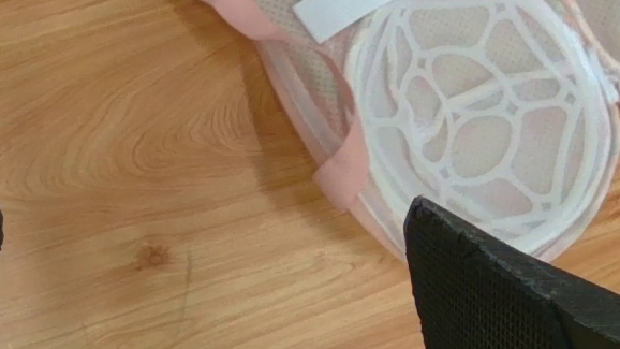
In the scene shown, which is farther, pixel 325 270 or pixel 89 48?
pixel 325 270

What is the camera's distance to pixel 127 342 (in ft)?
1.07

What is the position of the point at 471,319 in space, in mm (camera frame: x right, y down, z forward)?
(25, 23, 118)

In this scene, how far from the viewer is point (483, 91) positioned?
0.39m

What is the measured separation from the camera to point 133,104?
1.096 ft

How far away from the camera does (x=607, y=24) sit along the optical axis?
0.42 m

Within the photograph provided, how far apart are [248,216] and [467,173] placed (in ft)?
0.38

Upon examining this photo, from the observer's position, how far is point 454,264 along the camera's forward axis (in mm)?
125

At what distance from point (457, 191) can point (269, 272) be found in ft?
0.35

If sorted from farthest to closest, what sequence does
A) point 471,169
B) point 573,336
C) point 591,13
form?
point 591,13
point 471,169
point 573,336

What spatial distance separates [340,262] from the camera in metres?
0.36

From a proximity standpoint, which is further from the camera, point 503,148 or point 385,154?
point 503,148

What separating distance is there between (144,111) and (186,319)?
103 mm

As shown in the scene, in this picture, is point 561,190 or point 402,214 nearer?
point 402,214

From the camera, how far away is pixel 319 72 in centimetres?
34.6

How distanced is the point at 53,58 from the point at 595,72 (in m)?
0.30

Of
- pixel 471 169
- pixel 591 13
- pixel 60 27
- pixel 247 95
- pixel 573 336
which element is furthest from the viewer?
pixel 591 13

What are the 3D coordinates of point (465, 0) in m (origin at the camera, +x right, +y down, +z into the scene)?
(0.083, -0.095, 0.387)

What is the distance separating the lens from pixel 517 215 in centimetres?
38.9

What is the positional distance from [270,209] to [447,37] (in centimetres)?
13.2

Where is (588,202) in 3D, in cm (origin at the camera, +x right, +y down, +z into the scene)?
(14.8, 1.4, 40.5)

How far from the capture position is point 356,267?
36.2 centimetres
